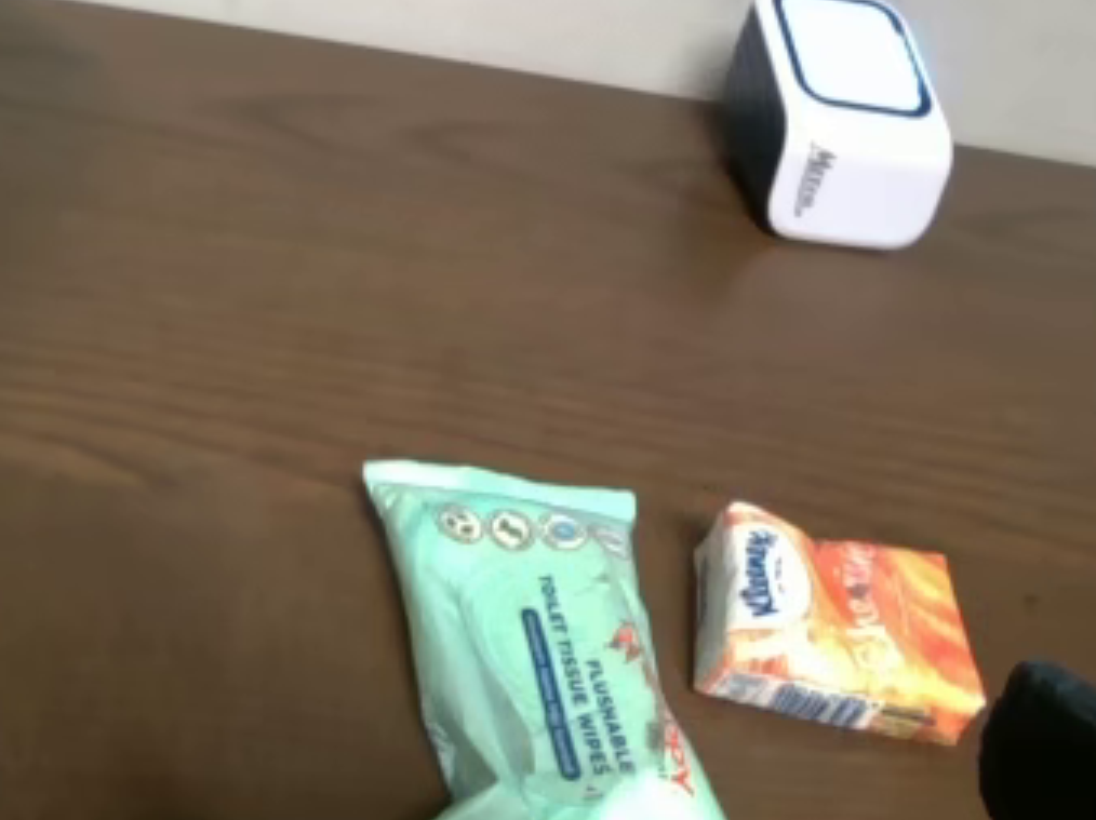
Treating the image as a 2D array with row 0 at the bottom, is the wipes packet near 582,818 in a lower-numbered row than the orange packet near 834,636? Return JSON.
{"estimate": "yes"}

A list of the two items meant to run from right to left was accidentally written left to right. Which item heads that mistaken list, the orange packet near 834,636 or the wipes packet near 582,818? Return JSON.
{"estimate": "the wipes packet"}

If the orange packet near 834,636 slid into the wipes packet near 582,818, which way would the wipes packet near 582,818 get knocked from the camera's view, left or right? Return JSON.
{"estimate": "left"}

